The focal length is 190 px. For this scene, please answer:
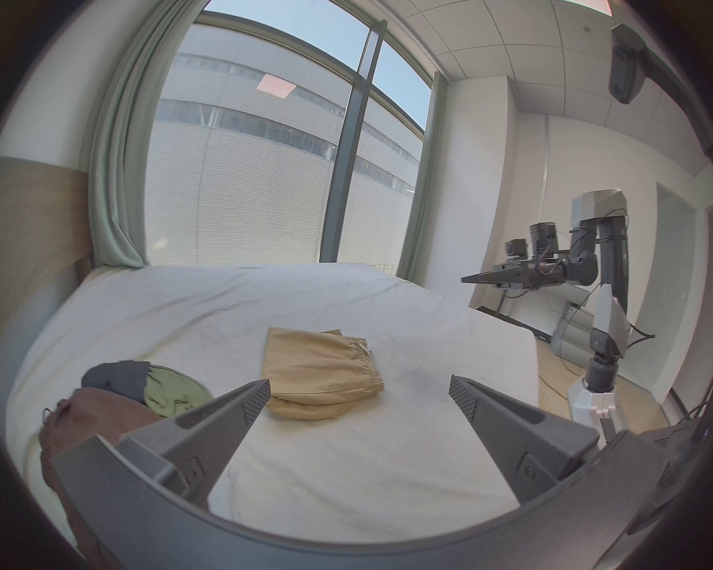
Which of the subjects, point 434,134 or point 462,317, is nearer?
point 462,317

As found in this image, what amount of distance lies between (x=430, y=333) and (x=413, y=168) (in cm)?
209.2

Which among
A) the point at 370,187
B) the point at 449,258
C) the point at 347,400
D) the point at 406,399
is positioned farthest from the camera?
the point at 449,258

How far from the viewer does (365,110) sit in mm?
1367

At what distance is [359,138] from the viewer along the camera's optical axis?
1.316 m

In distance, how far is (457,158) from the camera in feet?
5.616

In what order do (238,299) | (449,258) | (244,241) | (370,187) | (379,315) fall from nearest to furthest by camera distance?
(238,299), (379,315), (244,241), (370,187), (449,258)

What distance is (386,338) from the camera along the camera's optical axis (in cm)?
60.4

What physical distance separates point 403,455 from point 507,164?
2.563 m

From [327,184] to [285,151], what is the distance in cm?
43.1

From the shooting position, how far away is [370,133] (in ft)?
4.894

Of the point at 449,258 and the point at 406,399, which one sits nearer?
the point at 406,399

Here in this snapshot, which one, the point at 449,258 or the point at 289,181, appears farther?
the point at 449,258

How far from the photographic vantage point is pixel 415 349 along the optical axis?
1.879ft

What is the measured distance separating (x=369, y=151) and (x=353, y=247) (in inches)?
36.21

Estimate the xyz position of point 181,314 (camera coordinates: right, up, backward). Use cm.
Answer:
(-52.4, -8.5, -44.8)

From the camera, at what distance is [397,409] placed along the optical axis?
0.347 meters

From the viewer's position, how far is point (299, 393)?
296 millimetres

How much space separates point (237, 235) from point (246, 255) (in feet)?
0.525

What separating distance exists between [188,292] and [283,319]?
0.400m

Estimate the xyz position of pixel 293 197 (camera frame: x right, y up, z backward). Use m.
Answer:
(-0.471, 0.651, -1.312)

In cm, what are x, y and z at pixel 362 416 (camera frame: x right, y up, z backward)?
(1.1, -24.7, -32.3)

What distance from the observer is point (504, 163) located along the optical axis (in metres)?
1.437
